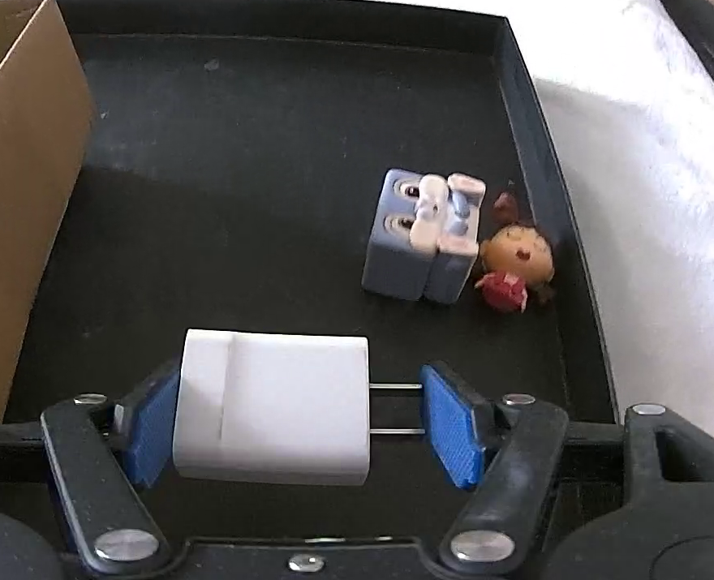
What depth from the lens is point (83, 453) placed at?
76 mm

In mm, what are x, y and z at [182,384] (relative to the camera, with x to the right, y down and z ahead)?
(-36, 20, 122)

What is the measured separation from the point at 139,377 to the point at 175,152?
130 millimetres

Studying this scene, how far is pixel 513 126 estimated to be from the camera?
1.112 ft

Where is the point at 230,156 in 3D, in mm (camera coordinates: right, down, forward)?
(-66, -69, 304)

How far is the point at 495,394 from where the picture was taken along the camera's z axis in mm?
246

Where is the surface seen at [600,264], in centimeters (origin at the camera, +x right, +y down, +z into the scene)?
(12.0, -1.1, 28.2)

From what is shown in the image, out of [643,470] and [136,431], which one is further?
[136,431]

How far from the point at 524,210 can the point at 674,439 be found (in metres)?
0.23

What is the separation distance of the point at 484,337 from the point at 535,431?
17.5 cm

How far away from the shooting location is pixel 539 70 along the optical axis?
38.6cm

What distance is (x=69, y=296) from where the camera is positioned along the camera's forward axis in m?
0.25

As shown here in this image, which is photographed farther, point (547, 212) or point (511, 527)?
point (547, 212)

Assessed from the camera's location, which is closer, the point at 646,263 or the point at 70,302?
the point at 70,302

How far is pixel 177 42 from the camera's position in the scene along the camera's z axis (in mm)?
356

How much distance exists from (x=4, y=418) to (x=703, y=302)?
32.3cm

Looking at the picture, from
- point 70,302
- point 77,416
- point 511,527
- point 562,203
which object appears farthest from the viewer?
point 562,203

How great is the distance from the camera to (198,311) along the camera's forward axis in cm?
25.1

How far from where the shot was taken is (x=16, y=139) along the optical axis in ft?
0.64

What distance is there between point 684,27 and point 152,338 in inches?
23.39

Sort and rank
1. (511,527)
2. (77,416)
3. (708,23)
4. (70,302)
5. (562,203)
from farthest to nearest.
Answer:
1. (708,23)
2. (562,203)
3. (70,302)
4. (77,416)
5. (511,527)

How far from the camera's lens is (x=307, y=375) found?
128mm
